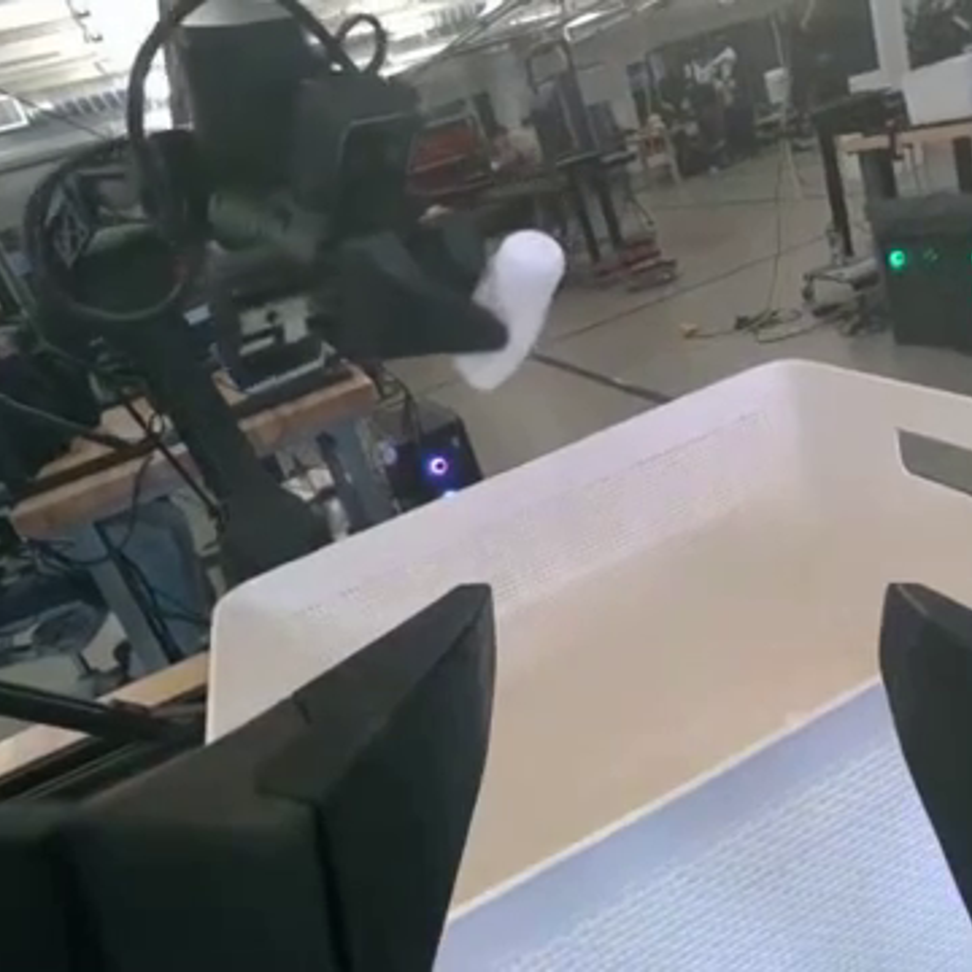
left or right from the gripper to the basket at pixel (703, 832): right
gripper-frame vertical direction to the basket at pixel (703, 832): down
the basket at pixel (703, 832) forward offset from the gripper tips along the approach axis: 0.097 meters
